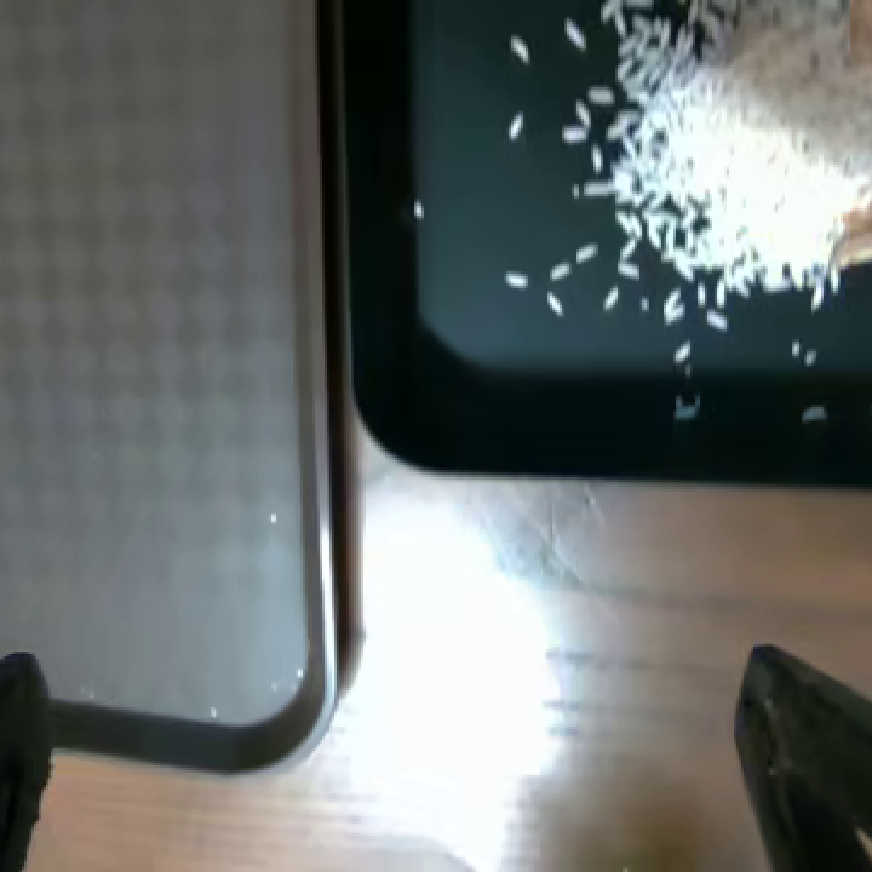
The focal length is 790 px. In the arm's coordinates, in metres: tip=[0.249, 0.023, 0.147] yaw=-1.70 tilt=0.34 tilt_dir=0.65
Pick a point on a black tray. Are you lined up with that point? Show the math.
Black tray: pixel (500, 388)
Where the gripper would land: (489, 481)
Error right in the image ≈ -0.002 m
Error up in the image ≈ 0.021 m
Image right, in the arm's axes = (cos(yaw), sin(yaw)) = (cos(-1.70), sin(-1.70)) = (-0.129, -0.992)
Image up, in the arm's axes = (-sin(yaw), cos(yaw)) = (0.992, -0.129)
Move = error right · image right + error up · image up = -0.002 · (-0.129, -0.992) + 0.021 · (0.992, -0.129) = (0.021, -0.001) m
Target = tip + move = (0.249, 0.023) + (0.021, -0.001) = (0.270, 0.022) m
Distance to move = √(0.021² + (-0.001)²) = 0.021 m
Lined up (within 0.02 m)? 0.021 ≥ 0.02, so no
